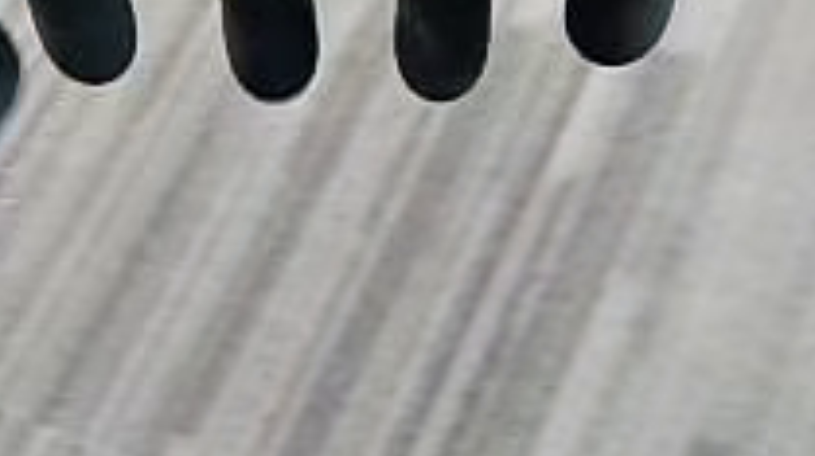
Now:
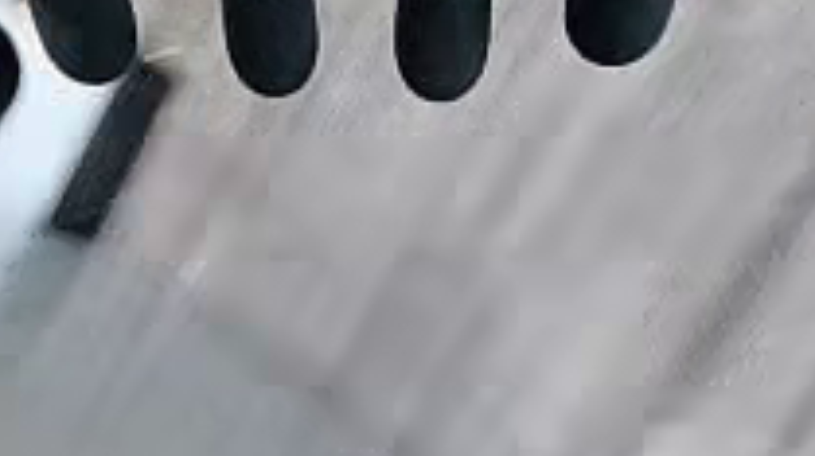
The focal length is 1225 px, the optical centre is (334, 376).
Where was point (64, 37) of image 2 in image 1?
on the gripper
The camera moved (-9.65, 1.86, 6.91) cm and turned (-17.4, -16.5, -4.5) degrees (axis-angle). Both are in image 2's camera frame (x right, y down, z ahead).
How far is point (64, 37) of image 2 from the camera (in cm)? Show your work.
Match in image 1: it moves with the camera, so can't triangulate
Depth by eye ~ 16.9 cm
